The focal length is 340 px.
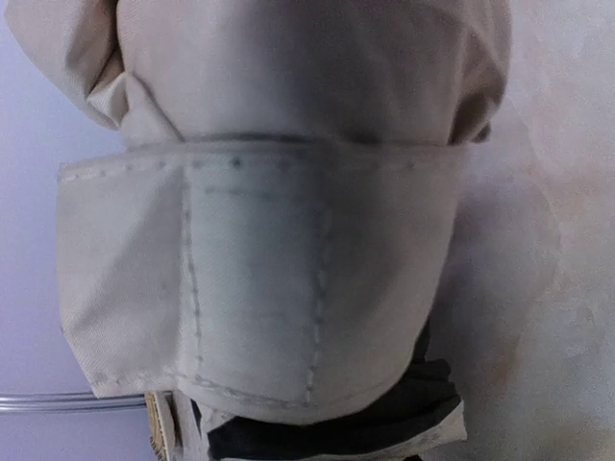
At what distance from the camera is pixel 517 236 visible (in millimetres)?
96

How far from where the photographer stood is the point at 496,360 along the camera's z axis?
0.098m

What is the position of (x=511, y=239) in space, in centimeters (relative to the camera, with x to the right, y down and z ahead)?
(6.7, 0.3, 9.8)

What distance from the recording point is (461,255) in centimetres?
11.4

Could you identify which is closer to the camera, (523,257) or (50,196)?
(523,257)

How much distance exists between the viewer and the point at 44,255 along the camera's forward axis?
16.79 inches

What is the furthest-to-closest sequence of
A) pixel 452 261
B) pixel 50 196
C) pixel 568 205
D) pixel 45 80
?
pixel 50 196 → pixel 45 80 → pixel 452 261 → pixel 568 205

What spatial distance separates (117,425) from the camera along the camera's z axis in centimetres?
56.0

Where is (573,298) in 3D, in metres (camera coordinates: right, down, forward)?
(0.079, 0.020, 0.079)

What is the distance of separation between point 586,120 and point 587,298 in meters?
0.054

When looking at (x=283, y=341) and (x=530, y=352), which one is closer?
(x=283, y=341)

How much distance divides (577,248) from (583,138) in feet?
0.110

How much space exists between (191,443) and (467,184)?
475 millimetres

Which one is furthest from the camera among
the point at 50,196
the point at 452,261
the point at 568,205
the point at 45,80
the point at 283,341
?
the point at 50,196

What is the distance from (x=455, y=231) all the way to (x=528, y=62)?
0.224 ft

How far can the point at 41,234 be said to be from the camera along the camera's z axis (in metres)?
0.413

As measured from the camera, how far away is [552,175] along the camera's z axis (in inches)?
3.41

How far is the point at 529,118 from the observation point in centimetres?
9.2

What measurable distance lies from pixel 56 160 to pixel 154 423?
488mm

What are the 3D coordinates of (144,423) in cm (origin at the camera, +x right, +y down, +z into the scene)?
(-35.6, 41.7, 59.7)

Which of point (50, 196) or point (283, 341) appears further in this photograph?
point (50, 196)

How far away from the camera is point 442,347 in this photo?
0.382 feet
